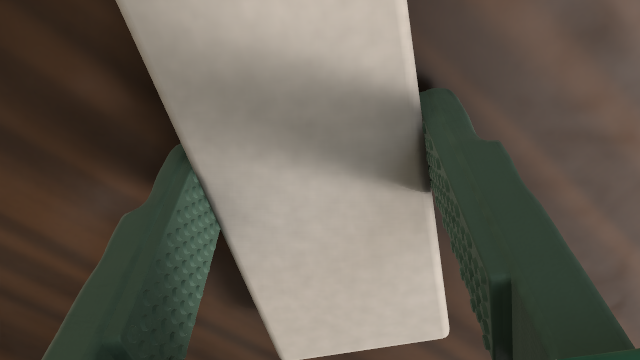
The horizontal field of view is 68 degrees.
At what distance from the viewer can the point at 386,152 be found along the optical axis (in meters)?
0.118

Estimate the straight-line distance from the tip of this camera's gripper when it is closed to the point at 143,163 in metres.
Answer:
0.054

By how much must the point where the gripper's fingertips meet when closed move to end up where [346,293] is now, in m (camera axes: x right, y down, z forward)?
(0.010, 0.049, 0.001)

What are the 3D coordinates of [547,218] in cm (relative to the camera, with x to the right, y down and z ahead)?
(3.7, 0.6, 7.8)

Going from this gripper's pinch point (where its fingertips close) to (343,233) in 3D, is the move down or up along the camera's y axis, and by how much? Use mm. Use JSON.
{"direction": "down", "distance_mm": 29}

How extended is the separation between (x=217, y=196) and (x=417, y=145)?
0.176 ft

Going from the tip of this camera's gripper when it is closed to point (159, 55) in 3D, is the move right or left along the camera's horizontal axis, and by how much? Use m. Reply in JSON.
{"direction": "left", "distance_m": 0.034}

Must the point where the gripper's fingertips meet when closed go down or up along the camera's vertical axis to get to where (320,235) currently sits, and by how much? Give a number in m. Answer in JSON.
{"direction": "down", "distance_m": 0.029}

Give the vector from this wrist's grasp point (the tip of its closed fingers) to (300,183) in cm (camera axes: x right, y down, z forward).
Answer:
(-0.4, 1.4, -2.2)

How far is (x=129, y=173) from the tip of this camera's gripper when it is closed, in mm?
59

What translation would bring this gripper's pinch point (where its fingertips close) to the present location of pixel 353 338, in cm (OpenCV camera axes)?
(1.3, 6.6, 1.3)

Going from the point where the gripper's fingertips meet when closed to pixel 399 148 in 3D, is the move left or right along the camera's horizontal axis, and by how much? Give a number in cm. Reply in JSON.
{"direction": "right", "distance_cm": 2.1}

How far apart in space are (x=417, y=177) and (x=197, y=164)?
56 mm

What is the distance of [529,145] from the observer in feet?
0.468

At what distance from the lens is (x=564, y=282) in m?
0.066

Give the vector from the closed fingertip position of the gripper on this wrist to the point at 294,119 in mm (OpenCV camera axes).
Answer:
(-5, -1, -33)

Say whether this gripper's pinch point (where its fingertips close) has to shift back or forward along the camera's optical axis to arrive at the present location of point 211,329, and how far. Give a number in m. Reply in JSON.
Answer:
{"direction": "forward", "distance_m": 0.044}

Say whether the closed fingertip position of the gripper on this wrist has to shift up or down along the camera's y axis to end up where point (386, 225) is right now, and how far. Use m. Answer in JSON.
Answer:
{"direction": "down", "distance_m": 0.026}

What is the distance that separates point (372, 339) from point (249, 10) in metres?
0.112

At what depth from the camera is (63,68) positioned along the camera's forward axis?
12.9 centimetres
